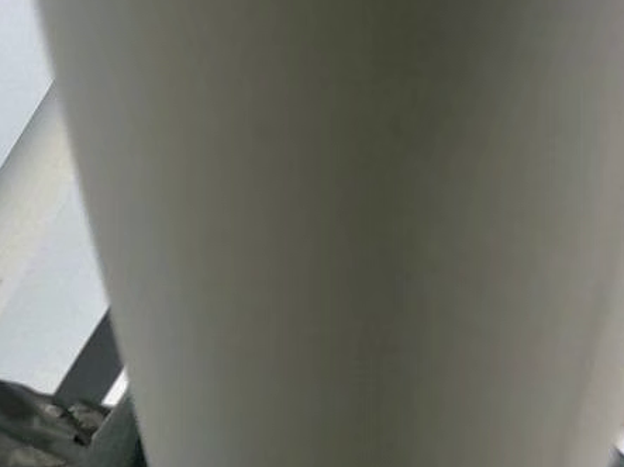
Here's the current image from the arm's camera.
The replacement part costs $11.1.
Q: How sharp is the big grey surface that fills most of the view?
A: Blurry and out of focus
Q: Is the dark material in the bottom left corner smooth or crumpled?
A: It is crumpled.
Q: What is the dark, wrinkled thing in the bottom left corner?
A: It looks like a piece of dark, crumpled material, perhaps fabric or plastic.
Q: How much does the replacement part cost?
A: $11.1
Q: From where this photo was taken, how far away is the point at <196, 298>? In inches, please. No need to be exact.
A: 2
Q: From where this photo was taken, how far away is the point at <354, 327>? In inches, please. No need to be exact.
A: 2
